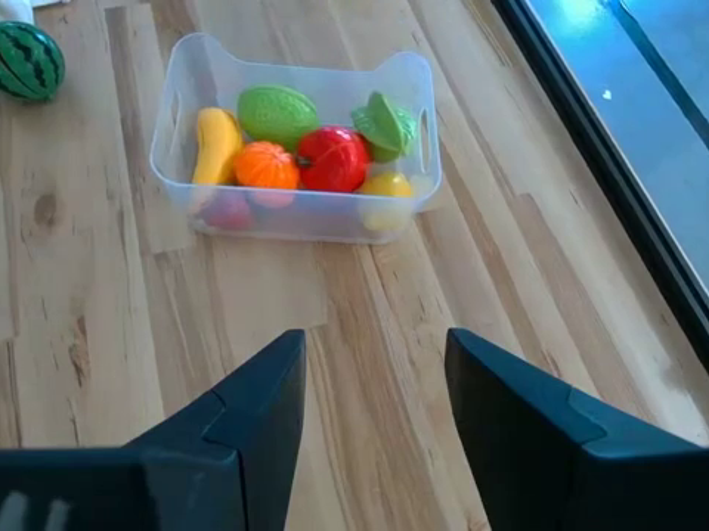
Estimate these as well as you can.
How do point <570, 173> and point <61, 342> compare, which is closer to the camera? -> point <61, 342>
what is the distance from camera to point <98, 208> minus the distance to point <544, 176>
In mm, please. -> -80
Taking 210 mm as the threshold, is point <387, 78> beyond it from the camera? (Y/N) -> Y.
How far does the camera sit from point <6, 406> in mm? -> 304
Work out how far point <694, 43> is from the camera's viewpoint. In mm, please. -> 1936
